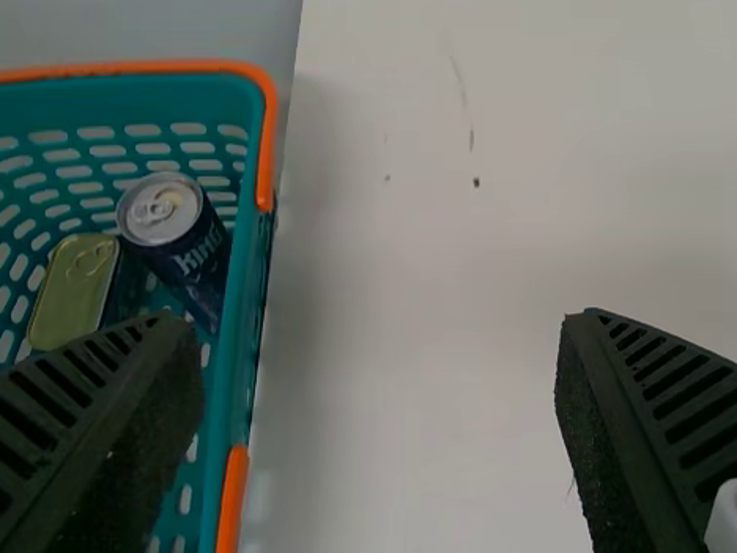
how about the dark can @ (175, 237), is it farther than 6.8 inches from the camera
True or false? True
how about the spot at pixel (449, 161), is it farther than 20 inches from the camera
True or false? False
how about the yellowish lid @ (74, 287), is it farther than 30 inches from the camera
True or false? False
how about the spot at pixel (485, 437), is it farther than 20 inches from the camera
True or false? False
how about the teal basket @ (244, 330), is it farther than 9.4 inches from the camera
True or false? True
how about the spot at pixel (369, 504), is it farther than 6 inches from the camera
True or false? True
